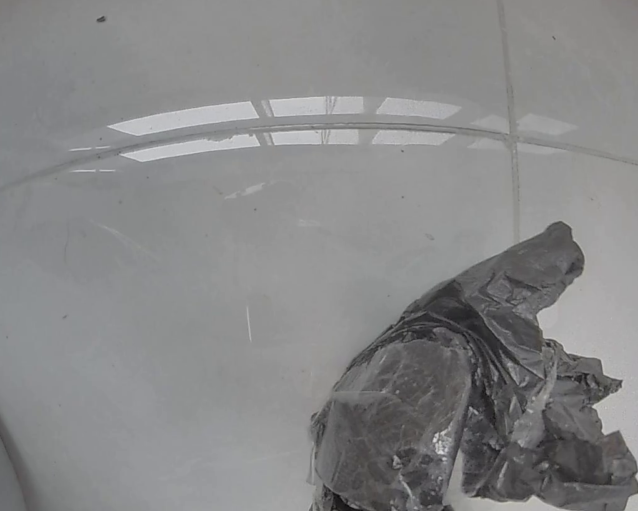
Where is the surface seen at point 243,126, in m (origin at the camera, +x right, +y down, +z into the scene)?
(-0.036, -0.059, 0.151)

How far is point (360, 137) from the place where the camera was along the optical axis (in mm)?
153

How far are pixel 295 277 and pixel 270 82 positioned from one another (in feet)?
0.300

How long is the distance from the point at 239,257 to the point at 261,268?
0.038ft

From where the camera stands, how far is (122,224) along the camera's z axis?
0.491 feet

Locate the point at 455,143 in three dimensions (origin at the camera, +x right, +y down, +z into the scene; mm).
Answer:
(66, -59, 154)

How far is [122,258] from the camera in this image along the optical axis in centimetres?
15.0

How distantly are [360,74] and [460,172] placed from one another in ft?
0.224

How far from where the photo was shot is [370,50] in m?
0.150

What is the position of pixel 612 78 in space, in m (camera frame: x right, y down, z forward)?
(0.179, -0.130, 0.149)

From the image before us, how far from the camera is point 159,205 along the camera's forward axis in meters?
0.151

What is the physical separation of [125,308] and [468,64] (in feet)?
0.687

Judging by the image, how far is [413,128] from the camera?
0.153m

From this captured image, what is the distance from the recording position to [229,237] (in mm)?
155

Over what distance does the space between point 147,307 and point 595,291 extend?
255 millimetres

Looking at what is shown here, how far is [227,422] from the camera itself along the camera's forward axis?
157 mm

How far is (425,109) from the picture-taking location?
152mm

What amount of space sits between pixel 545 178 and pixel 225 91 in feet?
0.559
